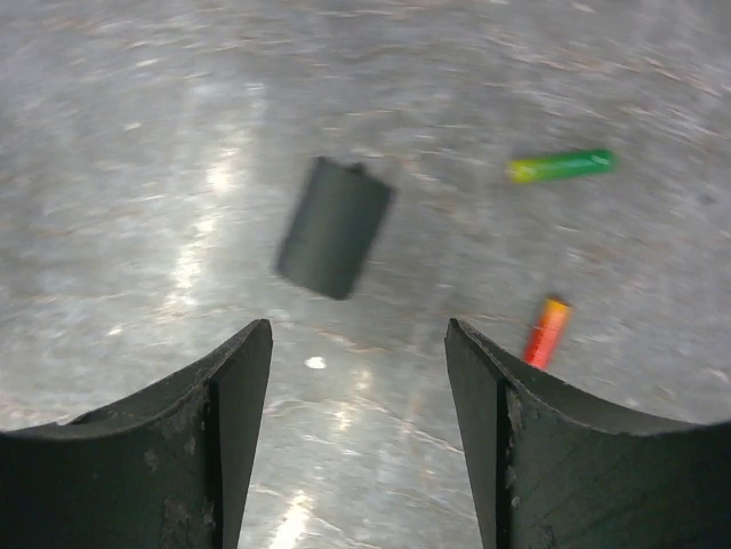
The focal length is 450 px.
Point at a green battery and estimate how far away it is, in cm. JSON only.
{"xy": [579, 162], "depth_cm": 18.7}
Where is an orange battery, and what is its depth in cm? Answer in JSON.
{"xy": [556, 311], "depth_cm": 20.2}
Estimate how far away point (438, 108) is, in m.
0.193
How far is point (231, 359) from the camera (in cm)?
10.8
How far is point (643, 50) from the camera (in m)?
0.186
